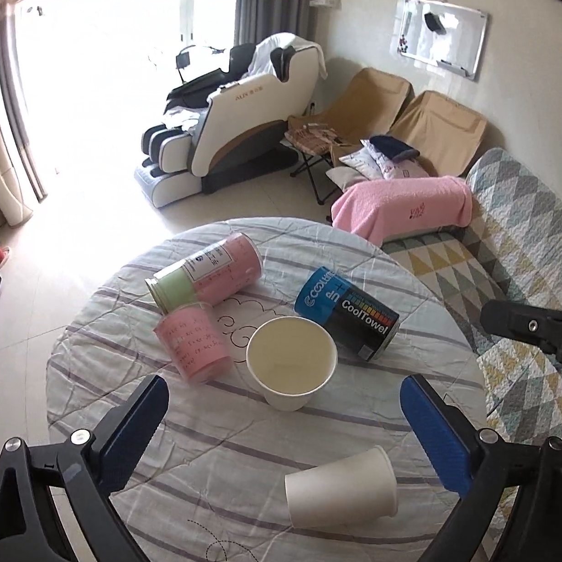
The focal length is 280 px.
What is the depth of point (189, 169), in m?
1.512
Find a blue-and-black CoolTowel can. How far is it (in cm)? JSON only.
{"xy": [348, 317], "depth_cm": 29.2}
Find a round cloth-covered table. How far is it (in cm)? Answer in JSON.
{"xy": [243, 452], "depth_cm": 24.7}
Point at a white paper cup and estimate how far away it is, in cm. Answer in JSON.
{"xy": [291, 361], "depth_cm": 23.7}
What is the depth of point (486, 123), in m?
0.871
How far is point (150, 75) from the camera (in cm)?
173.7
